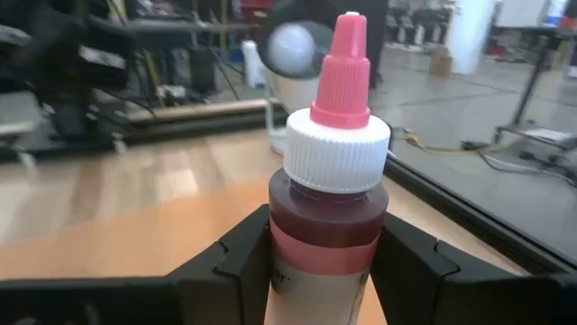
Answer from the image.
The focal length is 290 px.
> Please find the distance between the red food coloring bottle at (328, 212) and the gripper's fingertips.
~3.7 centimeters
